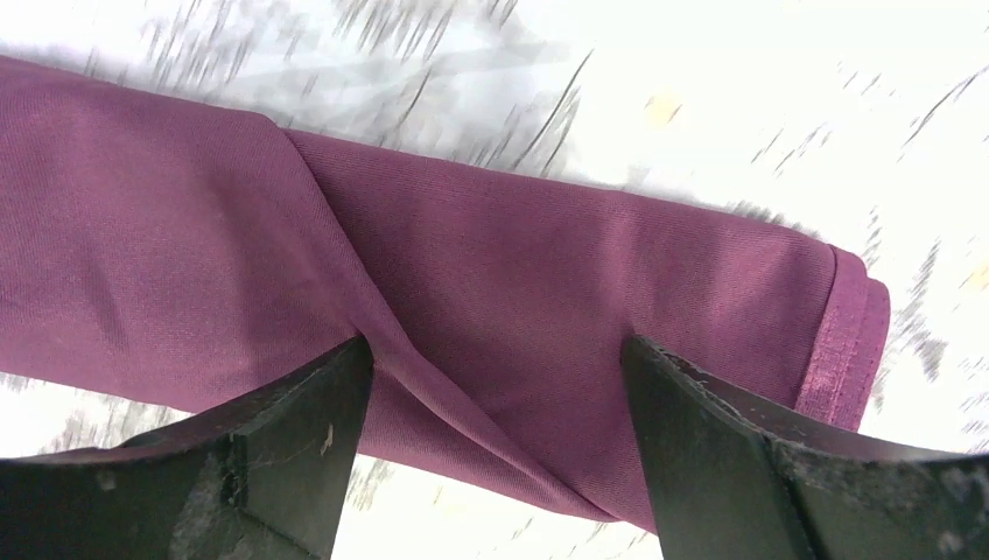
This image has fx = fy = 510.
Would lining up on the cloth at (221, 239) mean heading right? Reply YES or NO.
Answer:
NO
Forward gap along the tool axis between gripper tips and the cloth at (221, 239) (centimeters)? Tell me briefly.
Answer:
1.7 cm in the pointing direction.
